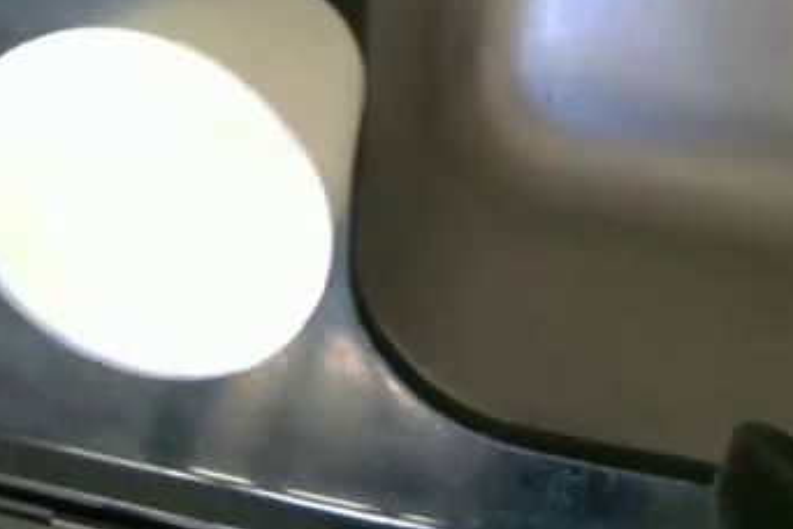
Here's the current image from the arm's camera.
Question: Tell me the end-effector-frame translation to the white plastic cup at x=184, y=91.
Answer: Left 1.1 inches / up 1.2 inches / forward 1.6 inches

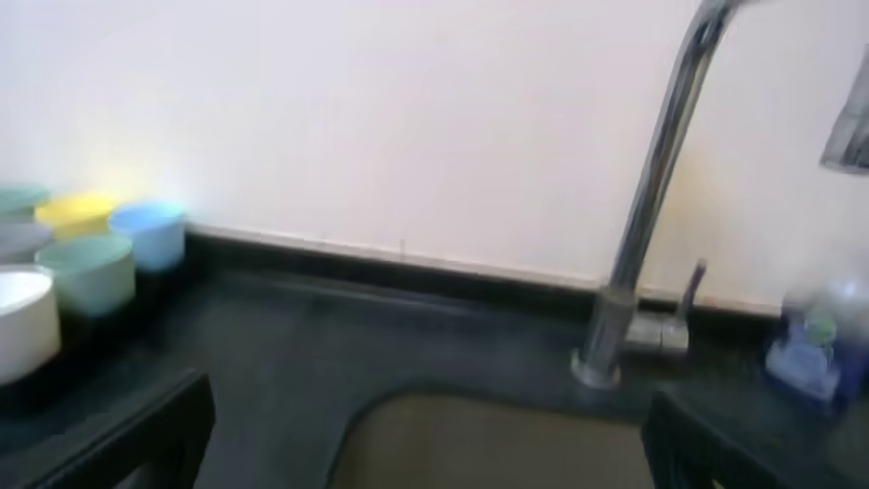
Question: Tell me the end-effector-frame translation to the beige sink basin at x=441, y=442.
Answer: Right 0.2 inches / down 9.4 inches / forward 6.8 inches

